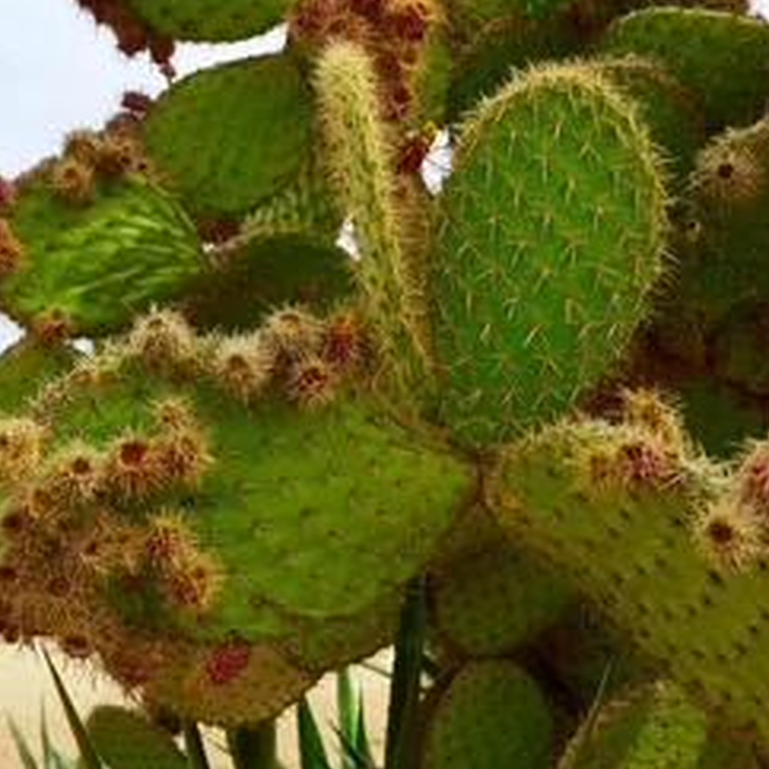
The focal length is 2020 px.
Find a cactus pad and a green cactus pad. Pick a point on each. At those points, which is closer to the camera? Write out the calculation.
Cactus pad: pixel (541, 249), depth ≈ 153.7 cm
Green cactus pad: pixel (716, 611), depth ≈ 133.6 cm
Comparison: 133.6 < 153.7
Answer: green cactus pad
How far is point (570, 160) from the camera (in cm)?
151.8
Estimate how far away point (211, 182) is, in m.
2.039
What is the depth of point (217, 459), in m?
1.572
